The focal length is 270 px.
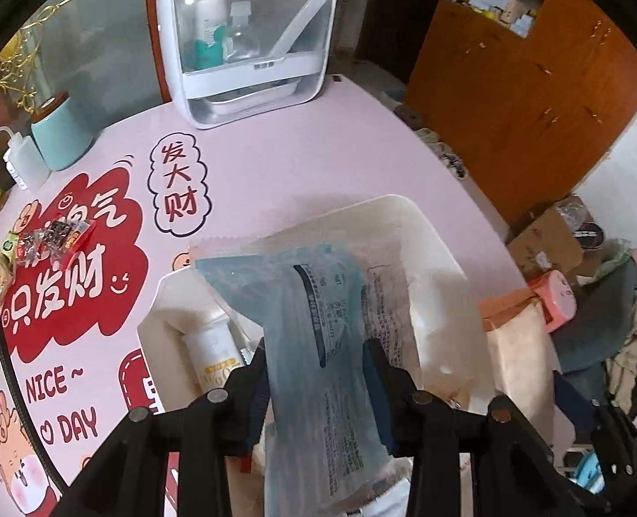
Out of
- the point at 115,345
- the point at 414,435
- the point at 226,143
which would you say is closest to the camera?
the point at 414,435

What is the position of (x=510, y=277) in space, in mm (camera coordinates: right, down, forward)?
(277, 22, 321)

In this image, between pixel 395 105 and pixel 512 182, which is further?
pixel 395 105

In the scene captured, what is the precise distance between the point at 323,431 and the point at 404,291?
0.091 metres

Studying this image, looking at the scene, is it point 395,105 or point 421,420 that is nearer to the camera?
point 421,420

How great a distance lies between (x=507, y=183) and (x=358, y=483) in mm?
1782

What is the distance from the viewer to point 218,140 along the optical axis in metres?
0.371

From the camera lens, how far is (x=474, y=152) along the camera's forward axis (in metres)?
1.468

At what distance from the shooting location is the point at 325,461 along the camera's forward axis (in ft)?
0.317

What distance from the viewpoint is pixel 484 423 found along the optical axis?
0.060m

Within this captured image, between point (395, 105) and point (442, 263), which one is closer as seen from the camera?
point (442, 263)

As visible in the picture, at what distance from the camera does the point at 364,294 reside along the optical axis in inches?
5.25

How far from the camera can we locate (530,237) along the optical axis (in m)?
1.133

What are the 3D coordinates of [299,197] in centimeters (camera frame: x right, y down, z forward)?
(-2.3, -7.6, 33.2)

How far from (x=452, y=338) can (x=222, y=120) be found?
1.440 ft

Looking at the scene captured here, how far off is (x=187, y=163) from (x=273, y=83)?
0.186m

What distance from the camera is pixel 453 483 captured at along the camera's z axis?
39 mm

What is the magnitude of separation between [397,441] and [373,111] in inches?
21.07

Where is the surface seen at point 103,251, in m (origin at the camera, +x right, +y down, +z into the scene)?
(-0.266, -0.014, 0.260)

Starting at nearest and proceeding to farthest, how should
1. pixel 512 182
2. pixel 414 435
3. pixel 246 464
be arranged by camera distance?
1. pixel 414 435
2. pixel 246 464
3. pixel 512 182

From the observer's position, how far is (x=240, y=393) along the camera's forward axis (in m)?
0.077

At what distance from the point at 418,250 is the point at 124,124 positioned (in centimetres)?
56.4

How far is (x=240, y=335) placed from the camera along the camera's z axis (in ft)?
0.773
